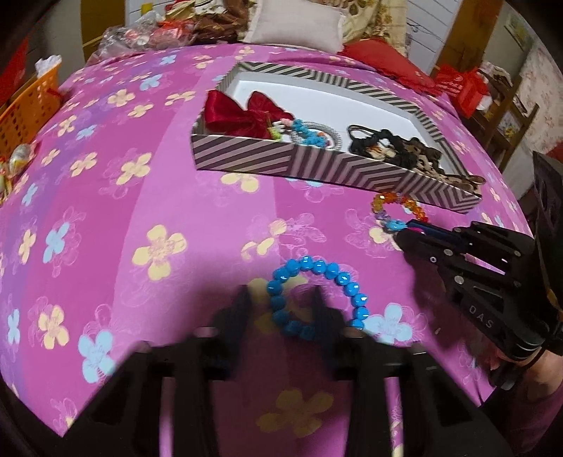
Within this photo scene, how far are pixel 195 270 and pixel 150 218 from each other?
0.057m

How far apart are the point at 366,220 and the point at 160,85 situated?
36.3 centimetres

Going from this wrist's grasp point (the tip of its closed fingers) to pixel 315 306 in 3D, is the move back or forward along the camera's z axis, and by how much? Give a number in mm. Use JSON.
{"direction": "back", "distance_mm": 32}

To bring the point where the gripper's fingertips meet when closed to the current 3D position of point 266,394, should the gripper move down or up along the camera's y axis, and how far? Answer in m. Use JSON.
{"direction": "down", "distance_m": 0.054}

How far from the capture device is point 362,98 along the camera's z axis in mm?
292

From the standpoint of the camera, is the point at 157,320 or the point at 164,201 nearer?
the point at 157,320

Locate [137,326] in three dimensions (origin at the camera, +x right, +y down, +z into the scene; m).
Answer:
(-0.088, 0.055, 0.103)

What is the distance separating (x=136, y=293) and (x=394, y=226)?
19.8cm

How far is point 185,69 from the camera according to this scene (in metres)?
0.267

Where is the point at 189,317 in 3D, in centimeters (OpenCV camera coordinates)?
(-5.5, 4.8, 11.3)

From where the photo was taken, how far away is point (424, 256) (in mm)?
136

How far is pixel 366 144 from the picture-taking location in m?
0.204

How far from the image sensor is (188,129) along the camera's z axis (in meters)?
0.197

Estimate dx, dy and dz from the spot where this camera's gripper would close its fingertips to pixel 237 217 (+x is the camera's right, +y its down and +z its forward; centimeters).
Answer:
(-3.1, -4.8, 2.1)

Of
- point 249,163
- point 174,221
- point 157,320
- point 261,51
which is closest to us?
point 157,320

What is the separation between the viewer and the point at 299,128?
0.651 feet

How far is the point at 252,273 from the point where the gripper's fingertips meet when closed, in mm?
22

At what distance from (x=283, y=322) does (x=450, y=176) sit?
9.71 inches

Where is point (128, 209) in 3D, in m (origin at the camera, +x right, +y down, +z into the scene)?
(-0.121, -0.021, 0.140)

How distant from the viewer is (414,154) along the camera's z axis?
192 mm

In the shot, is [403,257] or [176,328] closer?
[176,328]

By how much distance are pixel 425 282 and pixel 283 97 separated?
11.02 inches

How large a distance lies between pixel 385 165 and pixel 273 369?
16.8 cm

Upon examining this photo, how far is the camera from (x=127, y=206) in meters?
0.141

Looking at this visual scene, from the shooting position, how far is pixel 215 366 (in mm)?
66

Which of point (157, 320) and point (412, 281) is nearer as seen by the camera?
point (157, 320)

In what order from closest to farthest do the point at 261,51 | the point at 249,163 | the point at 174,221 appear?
the point at 174,221, the point at 249,163, the point at 261,51
